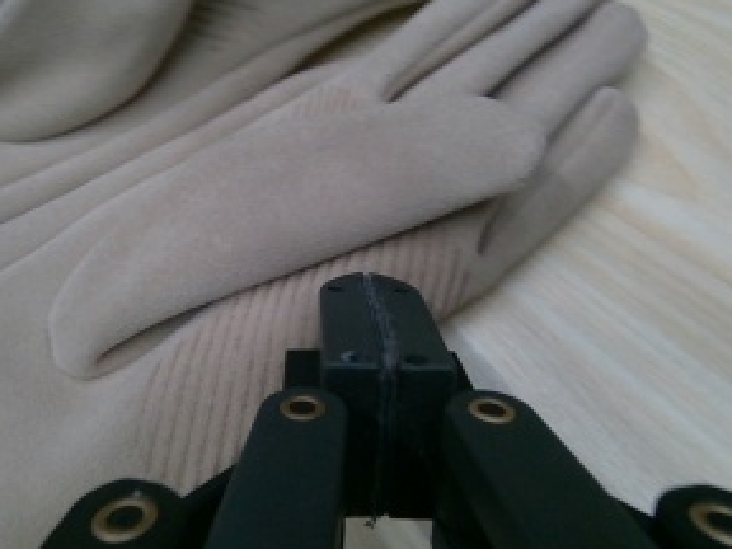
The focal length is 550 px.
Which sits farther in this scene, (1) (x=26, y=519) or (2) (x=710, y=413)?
(2) (x=710, y=413)

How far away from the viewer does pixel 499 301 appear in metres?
0.112

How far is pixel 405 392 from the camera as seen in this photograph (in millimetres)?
72

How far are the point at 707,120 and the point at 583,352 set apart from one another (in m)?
0.072

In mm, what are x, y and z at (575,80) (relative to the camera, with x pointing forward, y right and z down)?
(128, 46, -43)

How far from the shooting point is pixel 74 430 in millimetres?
94

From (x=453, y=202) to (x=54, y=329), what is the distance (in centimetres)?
8.3

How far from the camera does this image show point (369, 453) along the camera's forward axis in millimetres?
73

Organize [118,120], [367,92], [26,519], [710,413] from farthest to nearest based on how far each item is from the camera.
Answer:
1. [118,120]
2. [367,92]
3. [710,413]
4. [26,519]

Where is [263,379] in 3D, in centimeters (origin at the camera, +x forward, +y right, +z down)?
(9.3, -1.8, 1.8)

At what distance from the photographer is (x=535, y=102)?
125mm

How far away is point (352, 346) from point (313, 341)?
0.069 feet

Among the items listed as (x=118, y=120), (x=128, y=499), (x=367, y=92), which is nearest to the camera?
(x=128, y=499)

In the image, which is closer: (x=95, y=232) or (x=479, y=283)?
(x=479, y=283)

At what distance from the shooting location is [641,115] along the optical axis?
0.471 ft

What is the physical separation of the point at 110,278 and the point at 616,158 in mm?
111

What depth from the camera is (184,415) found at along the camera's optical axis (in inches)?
3.58

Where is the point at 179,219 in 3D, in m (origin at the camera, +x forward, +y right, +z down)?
(0.108, -0.038, -0.011)

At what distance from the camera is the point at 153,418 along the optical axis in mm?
91

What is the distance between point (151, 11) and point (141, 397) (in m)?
0.113

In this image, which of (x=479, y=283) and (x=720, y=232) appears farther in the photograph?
(x=720, y=232)

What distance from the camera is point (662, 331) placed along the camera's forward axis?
121 mm

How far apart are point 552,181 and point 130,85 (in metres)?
0.122
